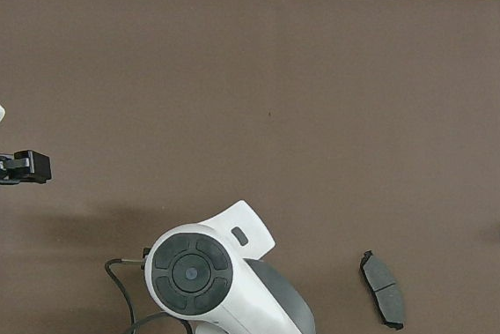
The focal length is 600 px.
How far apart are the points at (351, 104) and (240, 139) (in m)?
0.174
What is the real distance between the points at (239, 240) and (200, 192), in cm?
24.8
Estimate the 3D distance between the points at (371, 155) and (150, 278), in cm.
48.3
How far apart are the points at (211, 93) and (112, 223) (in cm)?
24.3
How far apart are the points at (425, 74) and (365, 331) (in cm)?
39.8
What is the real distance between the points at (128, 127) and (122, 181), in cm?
8.1
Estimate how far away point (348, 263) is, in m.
0.876
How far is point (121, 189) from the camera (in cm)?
88.6
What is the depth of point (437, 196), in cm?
89.0
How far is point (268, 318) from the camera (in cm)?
53.4
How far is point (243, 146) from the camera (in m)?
0.895
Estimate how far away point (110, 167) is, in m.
0.891
